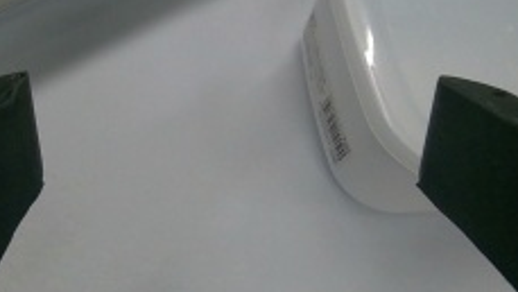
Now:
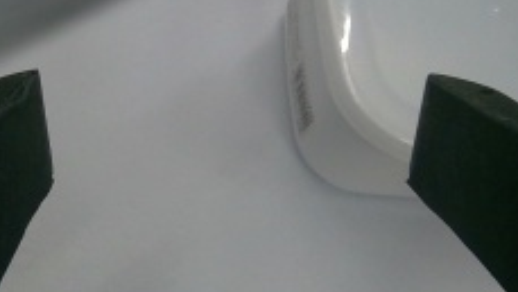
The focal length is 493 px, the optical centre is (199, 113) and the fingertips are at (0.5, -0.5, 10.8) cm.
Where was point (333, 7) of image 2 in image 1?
[355, 26]
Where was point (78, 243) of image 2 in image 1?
[92, 257]
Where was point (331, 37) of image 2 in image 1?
[356, 53]
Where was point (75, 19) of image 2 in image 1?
[102, 47]
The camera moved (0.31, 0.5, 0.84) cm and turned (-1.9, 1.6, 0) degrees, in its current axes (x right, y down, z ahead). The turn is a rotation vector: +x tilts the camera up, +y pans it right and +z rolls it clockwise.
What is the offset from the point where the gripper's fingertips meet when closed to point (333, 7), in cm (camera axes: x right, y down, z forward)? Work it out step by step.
Match in image 1: (355, 26)
Lens distortion: small
With the camera's turn undone = (355, 26) rotated by (1.9, -1.6, 0) degrees = (341, 10)
Shift in x = 341 - 333 = 8 px, too small to triangulate
Estimated depth: about 16.8 cm
Right of the camera = (x - centre x) * depth / focal length = (333 - 199) * 16.8 / 493 = 4.6 cm
Down from the camera = (y - centre y) * depth / focal length = (7 - 113) * 16.8 / 493 = -3.6 cm
From the fingertips = (right, down, depth) - fingertips = (4.6, -3.6, 16.8) - (0.5, -0.5, 10.8) = (4.1, -3.1, 6.0) cm
Between the fingers? no
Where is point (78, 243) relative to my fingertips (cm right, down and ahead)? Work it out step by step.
Match in image 1: (92, 257)
Lens distortion: small
With the camera's turn undone = (92, 257) rotated by (1.9, -1.6, 0) degrees = (79, 240)
Shift in y = 240 - 243 = -3 px, too small to triangulate
Estimated depth: about 18.2 cm
Right of the camera = (x - centre x) * depth / focal length = (78 - 199) * 18.2 / 493 = -4.5 cm
Down from the camera = (y - centre y) * depth / focal length = (243 - 113) * 18.2 / 493 = 4.8 cm
From the fingertips = (right, down, depth) - fingertips = (-4.5, 4.8, 18.2) - (0.5, -0.5, 10.8) = (-5.0, 5.3, 7.4) cm
Between the fingers? no
